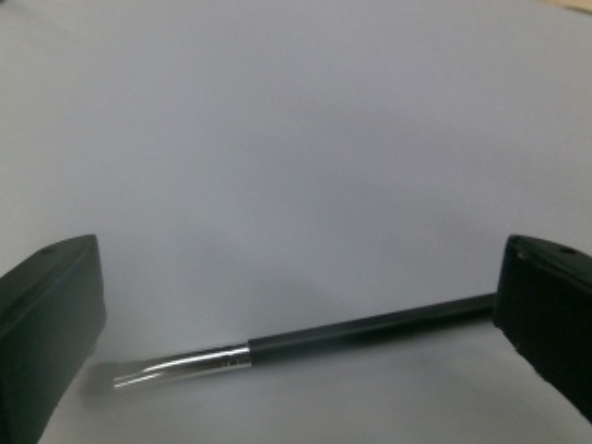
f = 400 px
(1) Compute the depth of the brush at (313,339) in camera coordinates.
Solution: 121 mm
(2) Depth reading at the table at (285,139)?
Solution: 166 mm
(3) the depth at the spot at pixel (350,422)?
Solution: 114 mm
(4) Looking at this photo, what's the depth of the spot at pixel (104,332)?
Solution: 125 mm
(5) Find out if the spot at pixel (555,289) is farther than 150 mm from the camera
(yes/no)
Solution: no
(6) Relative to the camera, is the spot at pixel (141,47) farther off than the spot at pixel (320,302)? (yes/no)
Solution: yes
